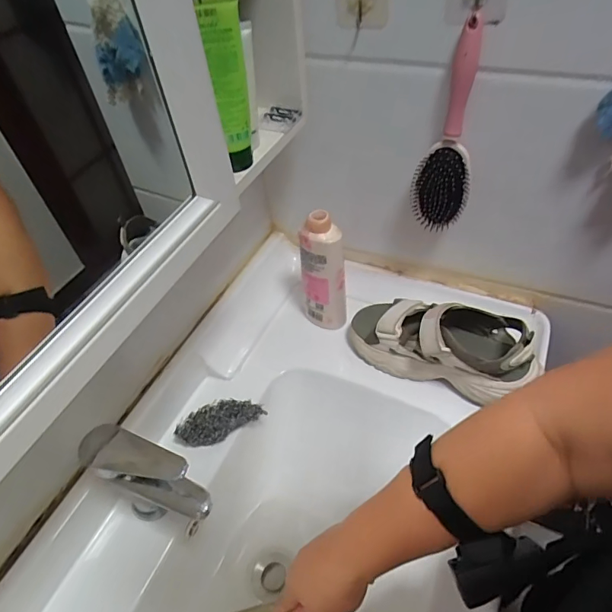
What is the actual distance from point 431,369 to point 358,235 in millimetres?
272

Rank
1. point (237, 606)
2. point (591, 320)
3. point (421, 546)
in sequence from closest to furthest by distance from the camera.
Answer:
point (421, 546) → point (237, 606) → point (591, 320)

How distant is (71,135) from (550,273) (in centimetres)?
185.1

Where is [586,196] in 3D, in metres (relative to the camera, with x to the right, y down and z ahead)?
(0.333, -0.131, 0.531)

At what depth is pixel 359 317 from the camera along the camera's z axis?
2.166ft

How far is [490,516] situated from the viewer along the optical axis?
0.333m

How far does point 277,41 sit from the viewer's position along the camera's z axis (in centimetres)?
48.3

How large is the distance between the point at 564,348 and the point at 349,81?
49.8cm

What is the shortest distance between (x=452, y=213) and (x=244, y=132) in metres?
0.281

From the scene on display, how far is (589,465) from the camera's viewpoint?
298 millimetres

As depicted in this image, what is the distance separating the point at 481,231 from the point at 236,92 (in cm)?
38.9

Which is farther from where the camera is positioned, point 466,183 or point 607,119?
point 466,183

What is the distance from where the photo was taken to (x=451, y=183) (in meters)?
0.530

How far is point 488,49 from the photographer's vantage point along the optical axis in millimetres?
449

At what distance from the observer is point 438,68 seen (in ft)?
1.607

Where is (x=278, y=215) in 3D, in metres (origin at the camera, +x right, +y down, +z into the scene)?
(-0.047, -0.153, 0.750)

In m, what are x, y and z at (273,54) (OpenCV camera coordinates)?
(-0.036, -0.278, 0.493)

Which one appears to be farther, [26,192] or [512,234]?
[26,192]

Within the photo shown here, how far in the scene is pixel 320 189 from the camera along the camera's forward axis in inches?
28.04

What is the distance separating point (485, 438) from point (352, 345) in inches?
13.30

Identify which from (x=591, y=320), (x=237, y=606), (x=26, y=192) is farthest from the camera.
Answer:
(x=26, y=192)

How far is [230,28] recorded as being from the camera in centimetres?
37.8

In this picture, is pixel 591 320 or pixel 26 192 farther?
pixel 26 192
